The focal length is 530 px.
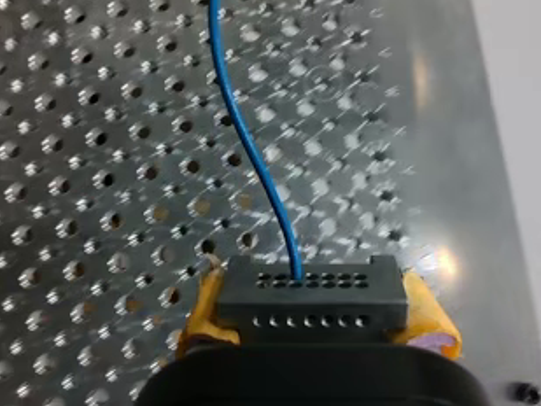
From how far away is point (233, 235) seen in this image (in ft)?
0.82

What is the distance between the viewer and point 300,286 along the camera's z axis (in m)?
0.12

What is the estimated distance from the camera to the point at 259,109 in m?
0.26

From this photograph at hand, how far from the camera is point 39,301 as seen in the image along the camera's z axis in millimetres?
248

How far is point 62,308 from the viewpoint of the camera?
0.25 m

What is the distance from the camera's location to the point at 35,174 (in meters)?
0.25

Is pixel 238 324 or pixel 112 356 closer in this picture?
pixel 238 324

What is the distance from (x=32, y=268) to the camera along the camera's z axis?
24.9 centimetres

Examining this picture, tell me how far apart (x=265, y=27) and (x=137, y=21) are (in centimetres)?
6.1

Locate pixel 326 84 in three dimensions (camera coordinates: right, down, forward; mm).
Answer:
(27, -58, 258)

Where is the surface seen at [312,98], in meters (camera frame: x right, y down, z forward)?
(0.021, -0.051, 0.258)

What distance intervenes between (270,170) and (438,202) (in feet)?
0.28

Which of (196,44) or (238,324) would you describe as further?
(196,44)

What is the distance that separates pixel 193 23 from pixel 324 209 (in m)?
0.11

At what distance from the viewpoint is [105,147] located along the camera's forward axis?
10.00 inches

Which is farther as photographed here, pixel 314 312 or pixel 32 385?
pixel 32 385

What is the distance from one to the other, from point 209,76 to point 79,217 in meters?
0.09

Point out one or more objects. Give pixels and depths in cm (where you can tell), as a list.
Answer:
- perforated table [35,168]: 25.6 cm
- blue cable [244,133]
- black connector [312,298]: 11.1 cm
